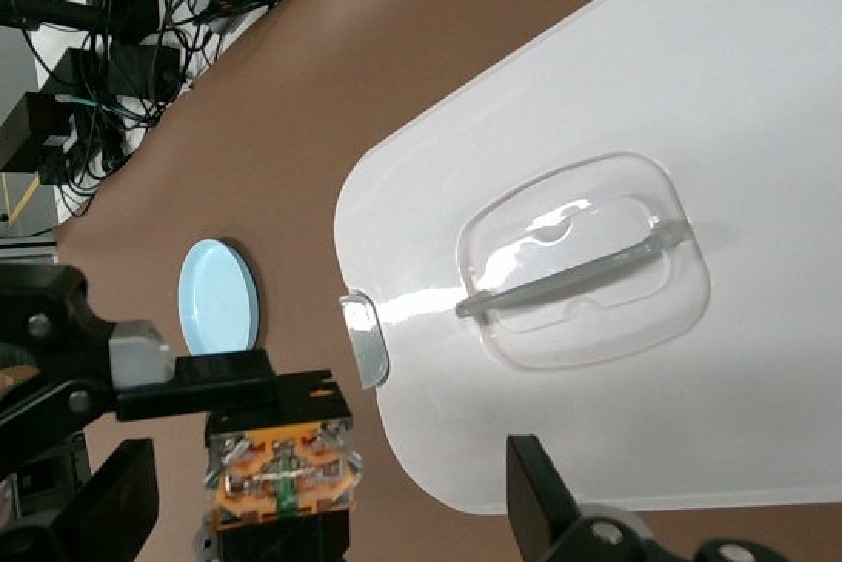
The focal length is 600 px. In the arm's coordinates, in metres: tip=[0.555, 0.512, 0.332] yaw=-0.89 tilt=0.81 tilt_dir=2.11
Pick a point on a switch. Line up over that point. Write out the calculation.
Switch: pixel (282, 475)
Going straight down, the gripper lands at: (610, 345)
Offset right in the picture: about -0.023 m
Offset up in the picture: about -0.014 m
Picture right, in the arm's axes = (cos(yaw), sin(yaw)) = (cos(-0.89), sin(-0.89)) = (0.629, -0.777)
Picture up, in the arm's axes = (-sin(yaw), cos(yaw)) = (0.777, 0.629)
Move = offset right * picture right + offset up * picture up = -0.023 * (0.629, -0.777) + (-0.014) * (0.777, 0.629) = (-0.025, 0.009) m
Goal = tip + move = (0.555, 0.512) + (-0.025, 0.009) = (0.530, 0.521) m
Distance to move = sqrt((-0.025)^2 + 0.009^2) = 0.027 m
Already lined up (within 0.02 m)? 0.027 >= 0.02, so no
